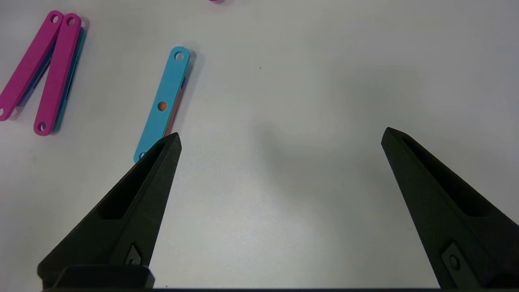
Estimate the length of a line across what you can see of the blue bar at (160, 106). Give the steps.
Actual size ~ 2.2 cm
Endpoints: (152, 103), (175, 111)
Apparent size = sqrt((175 - 152)**2 + (111 - 103)**2) = 24 px
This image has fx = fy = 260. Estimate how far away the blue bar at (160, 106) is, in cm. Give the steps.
Depth = focal length * actual size / apparent size = 260 * 2.2 / 24 = 23.8 cm
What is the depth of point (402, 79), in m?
0.229
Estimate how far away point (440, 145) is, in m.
0.219
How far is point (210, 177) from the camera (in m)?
0.242
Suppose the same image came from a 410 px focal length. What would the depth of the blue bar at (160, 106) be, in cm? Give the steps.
Depth = focal length * actual size / apparent size = 410 * 2.2 / 24 = 37.6 cm
